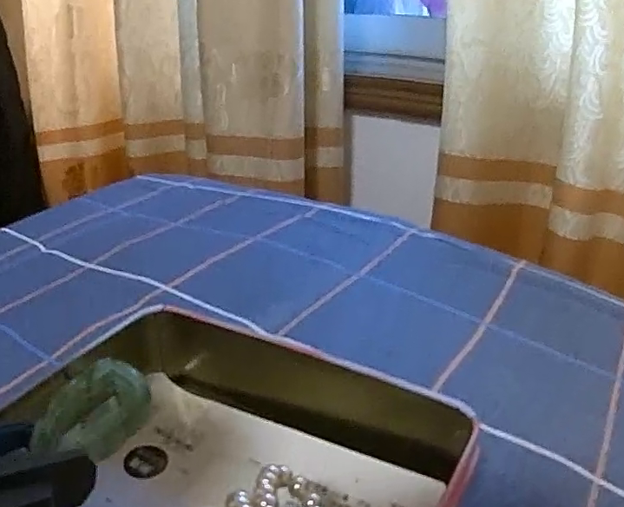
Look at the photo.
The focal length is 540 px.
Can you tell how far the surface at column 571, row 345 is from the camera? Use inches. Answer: Approx. 11.4 inches
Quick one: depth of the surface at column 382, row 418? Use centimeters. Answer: Approx. 19.1 centimeters
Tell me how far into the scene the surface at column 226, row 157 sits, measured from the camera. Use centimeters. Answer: Approx. 81.9 centimeters
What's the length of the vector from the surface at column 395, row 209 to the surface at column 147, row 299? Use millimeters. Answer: Approx. 626 millimeters
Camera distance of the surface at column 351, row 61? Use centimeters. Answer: Approx. 88.9 centimeters
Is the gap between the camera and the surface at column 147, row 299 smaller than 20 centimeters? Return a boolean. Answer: False
